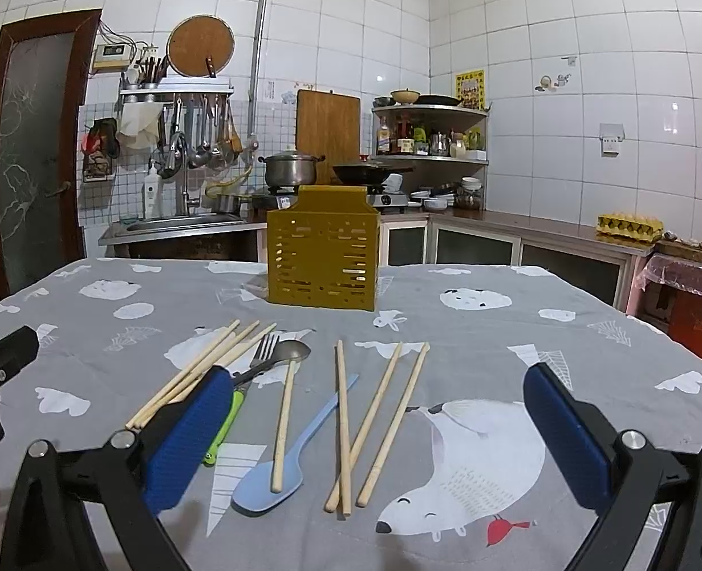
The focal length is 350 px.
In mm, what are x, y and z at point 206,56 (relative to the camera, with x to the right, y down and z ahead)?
(-782, -1162, 1432)

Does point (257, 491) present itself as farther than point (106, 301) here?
No

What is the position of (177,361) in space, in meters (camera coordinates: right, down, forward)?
(-0.178, 0.079, 0.323)

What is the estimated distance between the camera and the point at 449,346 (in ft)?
1.230

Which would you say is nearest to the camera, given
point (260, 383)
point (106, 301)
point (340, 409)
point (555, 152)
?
point (340, 409)

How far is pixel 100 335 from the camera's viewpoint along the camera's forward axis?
0.352 metres

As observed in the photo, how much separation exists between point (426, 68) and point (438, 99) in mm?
574

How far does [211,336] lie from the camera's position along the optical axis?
38.6 centimetres

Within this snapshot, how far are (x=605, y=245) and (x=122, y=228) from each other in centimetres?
188.3

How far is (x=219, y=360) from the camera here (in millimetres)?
338

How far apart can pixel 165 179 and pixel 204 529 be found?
1.734 meters

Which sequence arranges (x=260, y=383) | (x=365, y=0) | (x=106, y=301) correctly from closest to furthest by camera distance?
(x=260, y=383) → (x=106, y=301) → (x=365, y=0)

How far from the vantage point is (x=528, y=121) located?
1724 millimetres

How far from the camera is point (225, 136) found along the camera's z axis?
1599mm

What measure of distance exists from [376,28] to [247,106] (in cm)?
110.2

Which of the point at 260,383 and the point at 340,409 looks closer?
the point at 340,409

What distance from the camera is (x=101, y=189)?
136.6 centimetres

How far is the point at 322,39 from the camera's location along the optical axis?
5.777 feet

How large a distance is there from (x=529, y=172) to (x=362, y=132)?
1072mm

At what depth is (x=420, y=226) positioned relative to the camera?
177.9 centimetres

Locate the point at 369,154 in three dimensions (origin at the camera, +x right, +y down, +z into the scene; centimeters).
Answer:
(11.6, -84.9, 217.7)

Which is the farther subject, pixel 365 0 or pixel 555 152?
pixel 365 0

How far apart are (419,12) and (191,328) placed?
9.133ft
